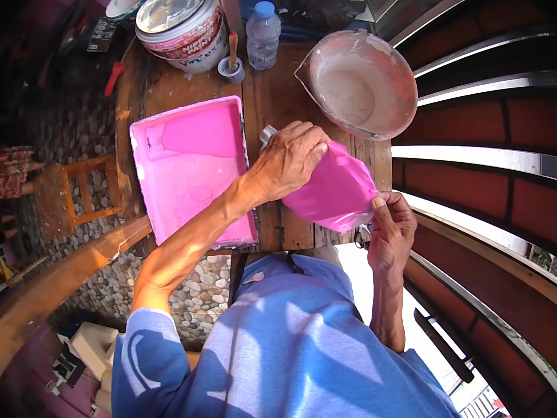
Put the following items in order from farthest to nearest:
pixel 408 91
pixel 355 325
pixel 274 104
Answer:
pixel 274 104 → pixel 408 91 → pixel 355 325

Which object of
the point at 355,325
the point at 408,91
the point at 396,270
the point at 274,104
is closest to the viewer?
the point at 396,270

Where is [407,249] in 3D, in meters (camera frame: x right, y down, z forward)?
(0.166, 0.051, 0.238)

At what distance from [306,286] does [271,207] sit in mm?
249

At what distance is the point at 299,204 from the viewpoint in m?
0.417

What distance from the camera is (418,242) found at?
0.264 metres

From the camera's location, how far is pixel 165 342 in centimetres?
17.7

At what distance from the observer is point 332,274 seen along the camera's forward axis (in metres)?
0.496

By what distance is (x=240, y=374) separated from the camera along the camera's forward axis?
0.168 metres

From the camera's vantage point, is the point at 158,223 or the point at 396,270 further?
the point at 158,223

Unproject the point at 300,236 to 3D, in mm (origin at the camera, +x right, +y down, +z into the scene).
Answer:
(59, 72, 566)

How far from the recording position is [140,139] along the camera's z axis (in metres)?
0.439

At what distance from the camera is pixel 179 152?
48.5cm

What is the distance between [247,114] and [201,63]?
18.0 cm

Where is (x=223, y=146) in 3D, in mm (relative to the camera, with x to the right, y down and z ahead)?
(-129, -149, 481)

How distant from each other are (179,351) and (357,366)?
20.6 cm

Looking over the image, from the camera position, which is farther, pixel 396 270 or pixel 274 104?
pixel 274 104

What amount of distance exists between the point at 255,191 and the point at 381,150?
431mm

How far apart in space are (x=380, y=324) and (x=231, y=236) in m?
0.394

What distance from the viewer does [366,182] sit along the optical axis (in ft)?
0.843

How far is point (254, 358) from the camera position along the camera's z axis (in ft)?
0.642

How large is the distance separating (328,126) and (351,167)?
0.941 ft
